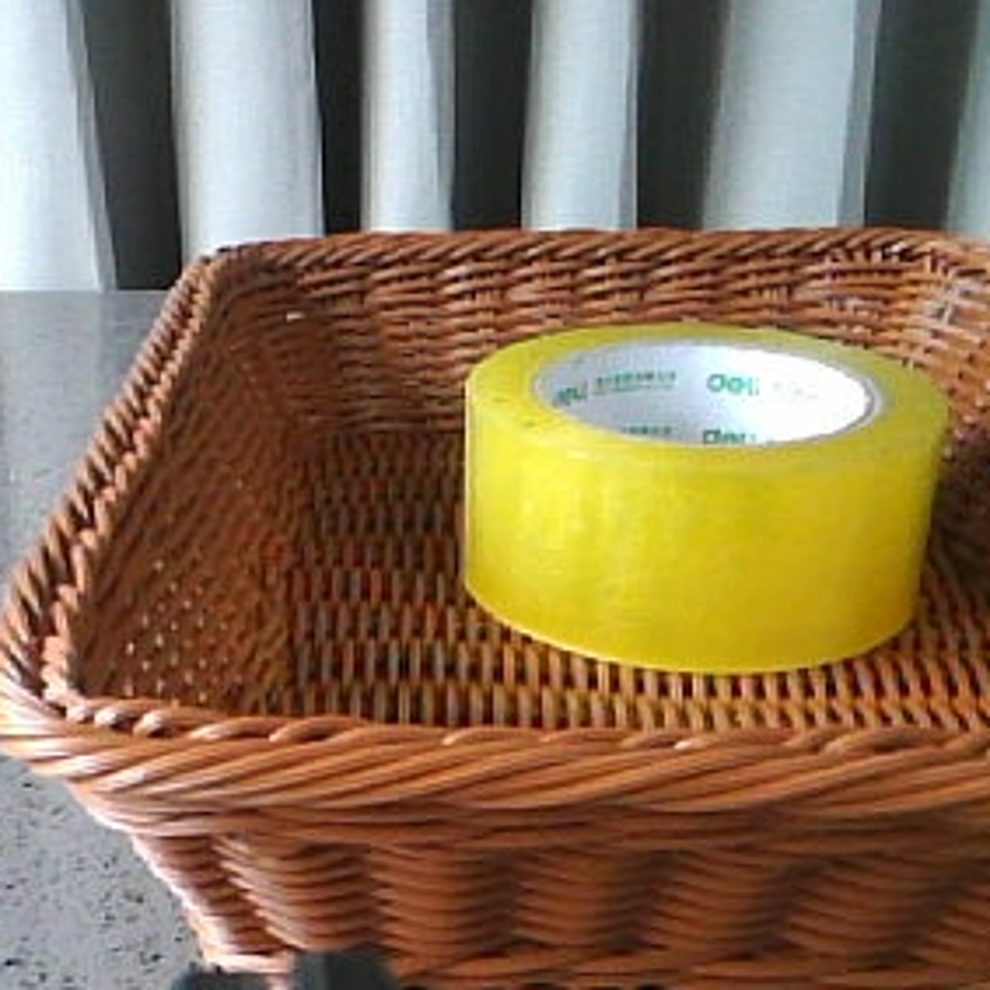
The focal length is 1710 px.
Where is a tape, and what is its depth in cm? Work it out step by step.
Position in the image: (690, 495)
Endpoints: (468, 493), (929, 503)
Size in pixels = √((929 - 468)² + (503 - 493)²) = 461 px
Physical size ≈ 10.6 cm
Depth = focal length · physical size / size in pixels = 1710 · 10.6 / 461 = 39.3 cm
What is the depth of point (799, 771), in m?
0.24
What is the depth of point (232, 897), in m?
0.28
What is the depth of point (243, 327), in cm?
51.9
